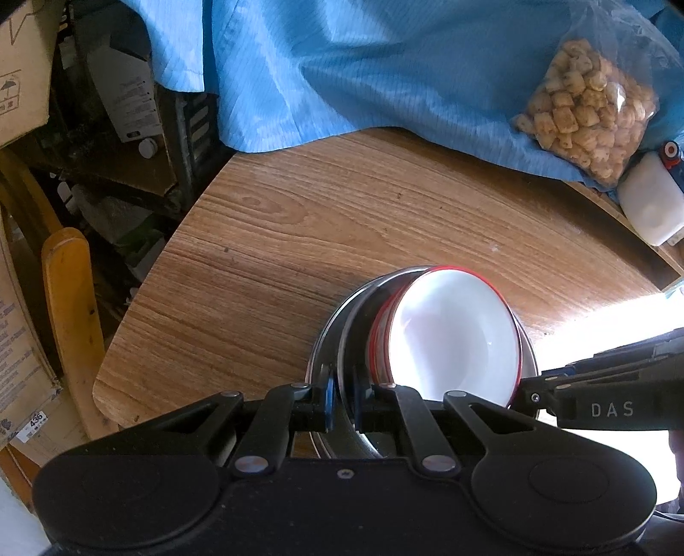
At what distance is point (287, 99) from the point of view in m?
0.282

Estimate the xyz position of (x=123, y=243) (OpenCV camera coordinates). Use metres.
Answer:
(-0.447, -0.102, 0.531)

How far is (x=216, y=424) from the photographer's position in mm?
73

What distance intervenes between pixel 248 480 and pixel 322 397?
58 mm

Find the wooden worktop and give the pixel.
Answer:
(342,214)

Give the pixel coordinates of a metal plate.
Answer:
(329, 338)

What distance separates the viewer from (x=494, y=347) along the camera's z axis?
0.537 ft

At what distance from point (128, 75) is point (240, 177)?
7.85 inches

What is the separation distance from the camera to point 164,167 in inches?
12.17

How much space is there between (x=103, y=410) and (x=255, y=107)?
27.4cm

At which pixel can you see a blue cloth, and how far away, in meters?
(385, 64), 0.292 meters

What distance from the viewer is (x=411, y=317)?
0.161 metres

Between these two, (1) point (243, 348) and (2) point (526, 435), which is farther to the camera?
(1) point (243, 348)

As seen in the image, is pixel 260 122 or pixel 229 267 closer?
pixel 229 267

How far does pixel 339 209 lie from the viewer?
0.279 meters

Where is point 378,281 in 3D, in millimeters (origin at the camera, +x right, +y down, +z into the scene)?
(17, -7, 166)

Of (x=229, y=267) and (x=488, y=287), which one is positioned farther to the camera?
(x=229, y=267)

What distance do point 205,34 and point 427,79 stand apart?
24.5cm

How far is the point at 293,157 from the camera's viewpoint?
0.299m

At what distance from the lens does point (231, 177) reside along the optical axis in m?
0.273
